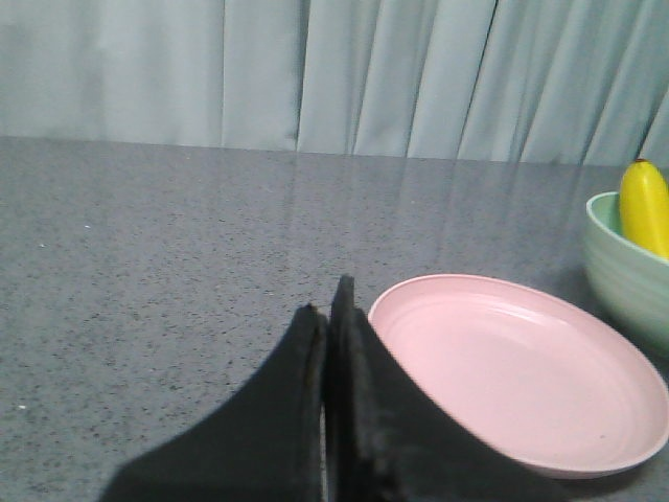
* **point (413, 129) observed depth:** 84 cm
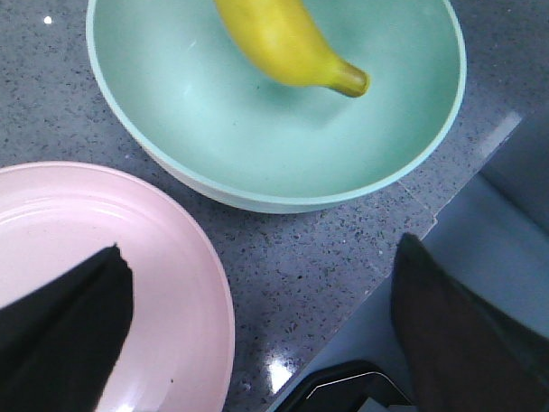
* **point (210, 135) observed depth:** 28 cm
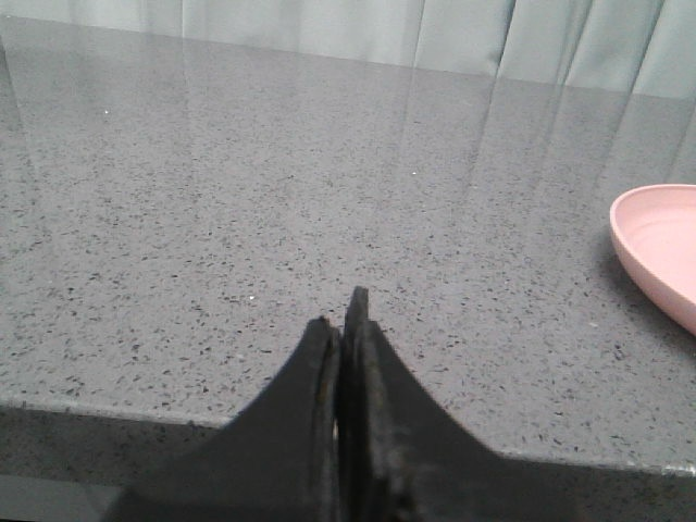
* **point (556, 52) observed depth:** 72 cm
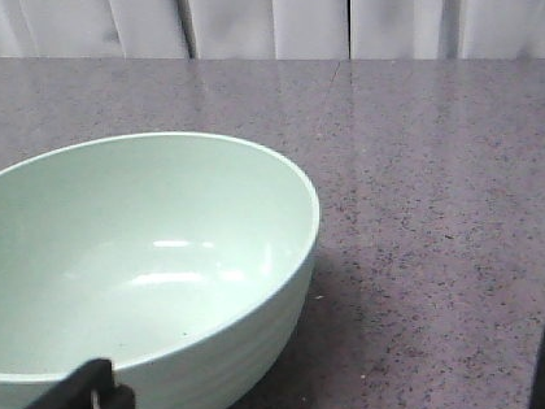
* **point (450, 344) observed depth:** 36 cm
